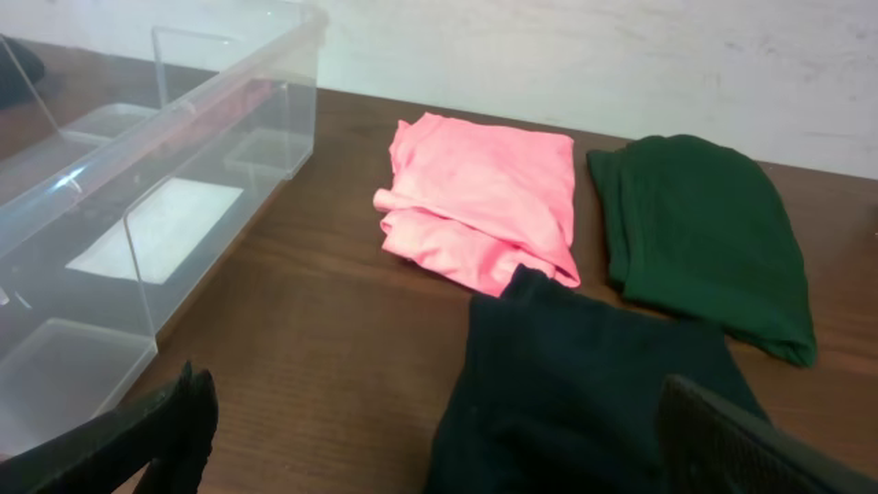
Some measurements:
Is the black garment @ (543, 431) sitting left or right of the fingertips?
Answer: Right
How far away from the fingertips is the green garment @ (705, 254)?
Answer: 32.2 centimetres
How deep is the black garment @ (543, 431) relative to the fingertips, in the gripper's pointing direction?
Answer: 9.2 centimetres
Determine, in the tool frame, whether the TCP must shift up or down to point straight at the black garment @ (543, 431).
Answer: Down
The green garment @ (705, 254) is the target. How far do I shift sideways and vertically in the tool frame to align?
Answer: 20.6 centimetres right; 7.6 centimetres down
